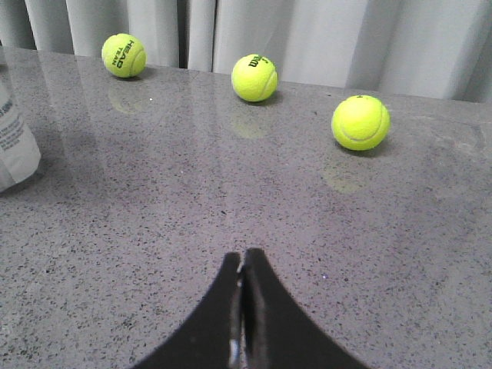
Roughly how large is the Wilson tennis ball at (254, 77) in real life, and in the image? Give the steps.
Real span ≈ 6.7 cm
Edge pixels: (254, 54), (254, 101)
Span in the image = 101 − 54 = 47 px
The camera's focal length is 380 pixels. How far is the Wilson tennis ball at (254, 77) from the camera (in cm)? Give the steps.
Distance = focal length × real span ÷ span in the image = 380 × 6.7 ÷ 47 = 54.2 cm
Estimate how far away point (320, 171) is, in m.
0.435
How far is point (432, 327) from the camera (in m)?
0.276
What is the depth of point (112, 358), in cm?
24.3
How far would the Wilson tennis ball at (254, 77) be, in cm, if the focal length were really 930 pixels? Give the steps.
Distance = focal length × real span ÷ span in the image = 930 × 6.7 ÷ 47 = 132.6 cm
